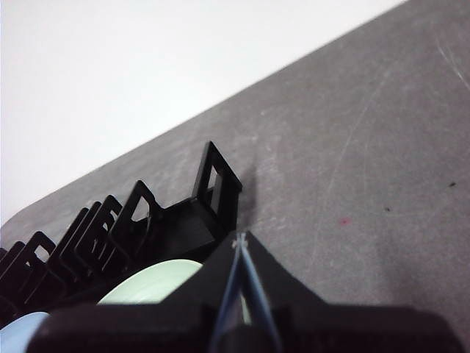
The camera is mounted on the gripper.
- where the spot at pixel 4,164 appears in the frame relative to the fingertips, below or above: above
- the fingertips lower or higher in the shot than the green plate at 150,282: higher
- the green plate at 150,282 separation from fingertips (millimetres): 207
